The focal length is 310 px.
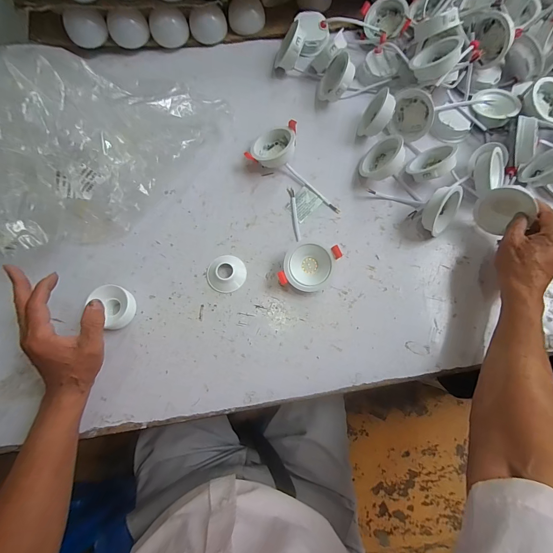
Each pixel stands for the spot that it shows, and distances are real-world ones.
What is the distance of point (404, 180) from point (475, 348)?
0.902 feet

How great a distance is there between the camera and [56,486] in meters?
0.326

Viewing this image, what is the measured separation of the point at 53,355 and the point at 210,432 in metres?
0.303

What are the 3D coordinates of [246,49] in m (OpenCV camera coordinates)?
(-0.053, -0.413, 0.585)

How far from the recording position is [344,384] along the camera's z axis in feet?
1.353

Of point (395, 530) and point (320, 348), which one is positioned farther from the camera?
point (395, 530)

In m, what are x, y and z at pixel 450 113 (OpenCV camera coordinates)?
(0.284, -0.263, 0.505)

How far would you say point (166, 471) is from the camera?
500 mm

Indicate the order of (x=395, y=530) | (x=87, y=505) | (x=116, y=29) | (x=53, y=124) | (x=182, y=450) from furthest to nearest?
(x=395, y=530) > (x=87, y=505) > (x=116, y=29) > (x=182, y=450) > (x=53, y=124)

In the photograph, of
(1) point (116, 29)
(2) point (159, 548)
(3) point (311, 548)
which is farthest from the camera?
(1) point (116, 29)

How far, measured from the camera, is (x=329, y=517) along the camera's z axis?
0.448m

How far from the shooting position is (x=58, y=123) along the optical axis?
39.2 cm

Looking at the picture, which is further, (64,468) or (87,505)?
(87,505)

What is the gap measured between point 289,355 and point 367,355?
109mm

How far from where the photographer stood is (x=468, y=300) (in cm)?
44.1

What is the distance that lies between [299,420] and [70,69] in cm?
60.4

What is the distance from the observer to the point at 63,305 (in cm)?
45.4

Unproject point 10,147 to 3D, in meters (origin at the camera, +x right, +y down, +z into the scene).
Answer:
(-0.311, -0.149, 0.379)

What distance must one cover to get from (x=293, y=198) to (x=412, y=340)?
0.279 metres

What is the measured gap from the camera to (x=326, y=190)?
1.637 ft

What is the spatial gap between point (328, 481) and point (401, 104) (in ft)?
2.017

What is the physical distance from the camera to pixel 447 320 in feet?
1.419

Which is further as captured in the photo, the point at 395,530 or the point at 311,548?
the point at 395,530
